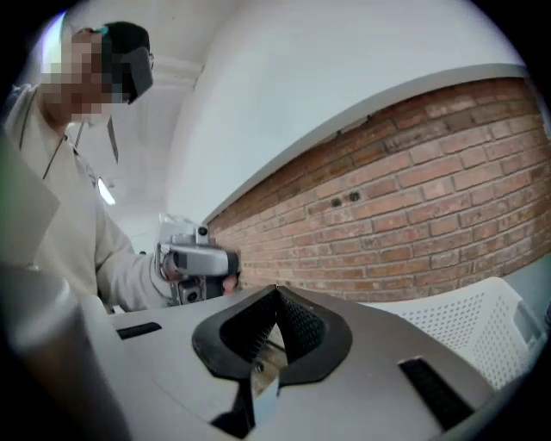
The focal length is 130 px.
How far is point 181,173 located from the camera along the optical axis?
52.55 inches

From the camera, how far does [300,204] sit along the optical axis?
599 mm

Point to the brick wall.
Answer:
[413, 197]

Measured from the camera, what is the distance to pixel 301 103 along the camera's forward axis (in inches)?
13.15

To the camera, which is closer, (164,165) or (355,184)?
(355,184)

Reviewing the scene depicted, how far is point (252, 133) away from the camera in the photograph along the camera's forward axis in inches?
19.41

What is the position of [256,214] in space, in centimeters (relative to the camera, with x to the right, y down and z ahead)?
(-13.3, -3.3, 80.2)

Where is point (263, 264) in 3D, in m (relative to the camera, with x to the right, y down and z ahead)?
(-0.100, 0.309, 0.872)

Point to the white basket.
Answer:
[481,332]

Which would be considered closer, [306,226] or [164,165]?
[306,226]

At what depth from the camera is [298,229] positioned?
2.081ft

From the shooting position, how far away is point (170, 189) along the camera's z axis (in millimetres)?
1957

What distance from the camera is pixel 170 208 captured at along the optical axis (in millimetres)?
2148

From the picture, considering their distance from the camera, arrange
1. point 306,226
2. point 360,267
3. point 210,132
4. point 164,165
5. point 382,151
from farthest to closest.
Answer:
1. point 164,165
2. point 210,132
3. point 306,226
4. point 360,267
5. point 382,151

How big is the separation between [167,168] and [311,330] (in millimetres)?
3091

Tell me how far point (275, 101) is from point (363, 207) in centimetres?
51.1

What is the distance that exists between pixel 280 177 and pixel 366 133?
1.367ft

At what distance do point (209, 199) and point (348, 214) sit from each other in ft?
2.946

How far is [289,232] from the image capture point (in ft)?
2.211
